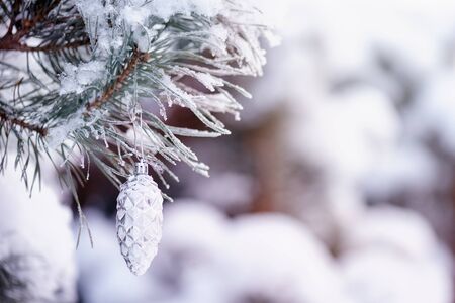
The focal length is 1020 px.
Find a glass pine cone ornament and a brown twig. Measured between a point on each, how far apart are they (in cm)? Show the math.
Glass pine cone ornament: pixel (140, 219), depth: about 74.6 cm
Brown twig: pixel (118, 81), depth: about 76.9 cm
Offset across the image: about 10.5 cm
Depth offset = 76.9 - 74.6 = 2.3 cm
Total distance = sqrt(offset across the image^2 + depth offset^2) = sqrt(10.5^2 + 2.3^2) = 10.7 cm
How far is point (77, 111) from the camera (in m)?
0.791
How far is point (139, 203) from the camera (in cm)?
74.4
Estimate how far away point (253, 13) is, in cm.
83.5
